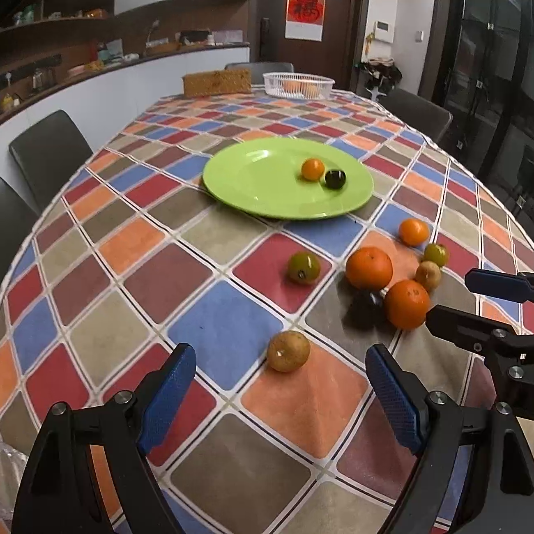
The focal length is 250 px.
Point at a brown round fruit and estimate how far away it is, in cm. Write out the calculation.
Pixel: (288, 349)
Endpoints: (267, 351), (309, 351)
Span in the image = 309 - 267 = 42 px
True span ~ 2.7 cm
Depth = focal length * true span / span in the image = 250 * 2.7 / 42 = 16.1 cm
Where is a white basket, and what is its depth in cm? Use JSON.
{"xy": [279, 84], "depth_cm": 66.9}
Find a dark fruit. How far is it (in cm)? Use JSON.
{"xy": [334, 178], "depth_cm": 28.8}
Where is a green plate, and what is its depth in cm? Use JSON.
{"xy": [254, 177], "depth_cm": 31.0}
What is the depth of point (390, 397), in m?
0.085
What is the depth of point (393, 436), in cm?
13.6
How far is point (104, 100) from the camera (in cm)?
92.3
